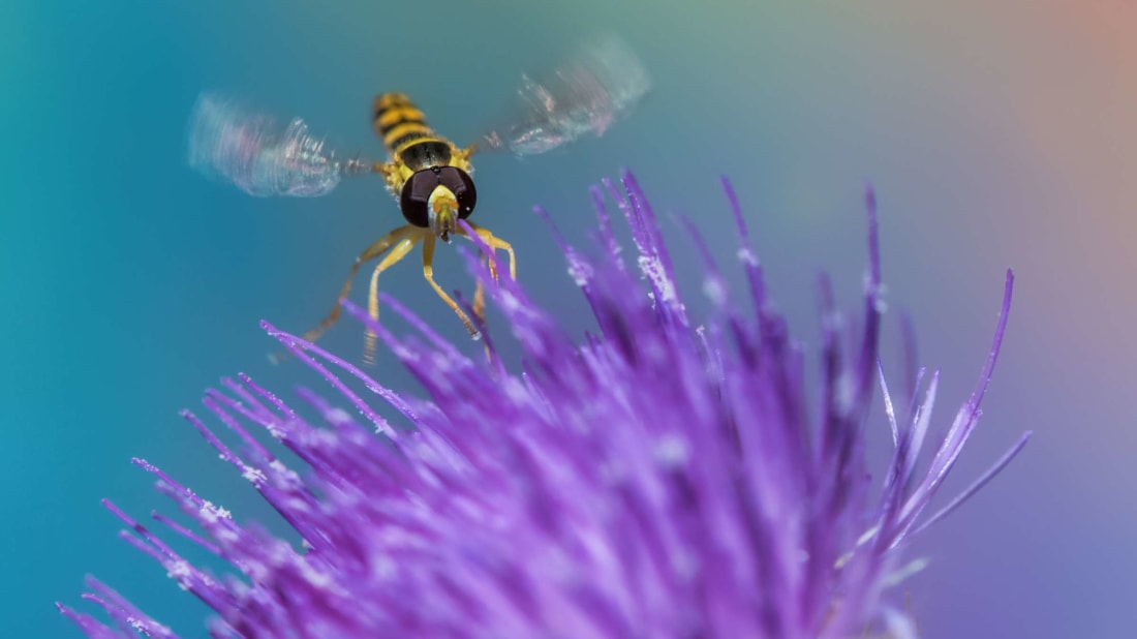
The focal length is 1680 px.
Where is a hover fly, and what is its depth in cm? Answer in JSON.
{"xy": [418, 157], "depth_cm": 6.0}
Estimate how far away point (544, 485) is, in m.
0.042
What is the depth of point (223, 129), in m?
0.056
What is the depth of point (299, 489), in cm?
4.8
